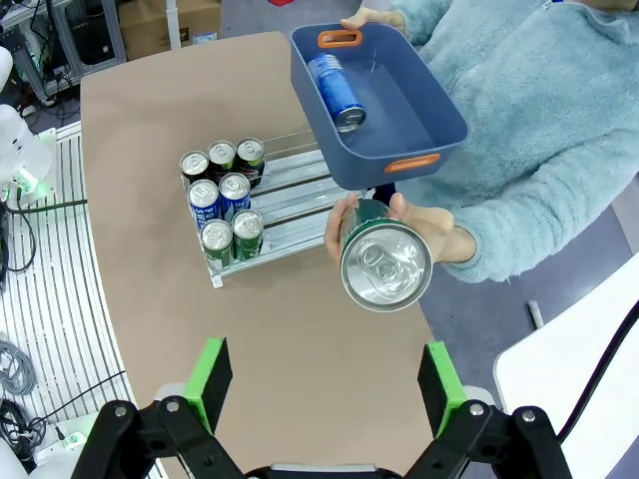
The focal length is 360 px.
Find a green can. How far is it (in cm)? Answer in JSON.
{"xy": [247, 224], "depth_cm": 56.6}
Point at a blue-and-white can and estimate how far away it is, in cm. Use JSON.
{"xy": [234, 185], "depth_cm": 58.2}
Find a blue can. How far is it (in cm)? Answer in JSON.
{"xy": [346, 112], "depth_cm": 47.8}
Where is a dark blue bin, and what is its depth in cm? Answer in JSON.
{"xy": [413, 125], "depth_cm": 55.4}
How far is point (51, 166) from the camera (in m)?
0.79
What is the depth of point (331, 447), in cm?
60.3
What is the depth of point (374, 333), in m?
0.69
